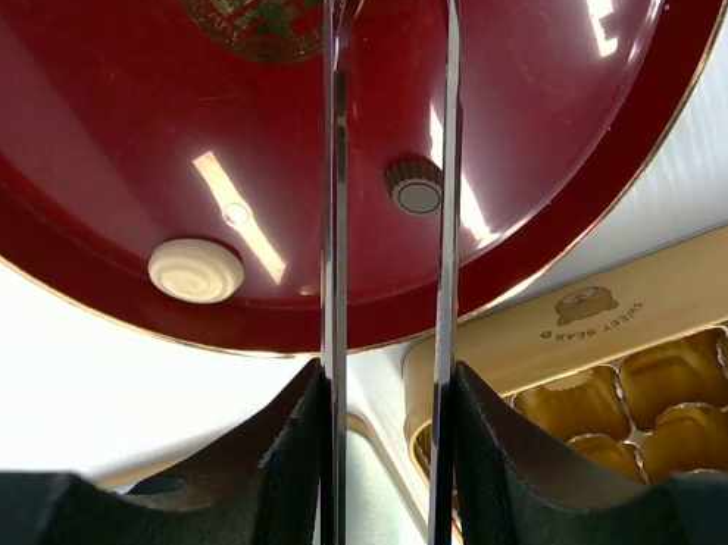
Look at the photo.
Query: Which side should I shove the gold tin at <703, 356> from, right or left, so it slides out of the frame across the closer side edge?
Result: left
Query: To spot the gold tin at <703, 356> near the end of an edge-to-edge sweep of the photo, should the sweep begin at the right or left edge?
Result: left
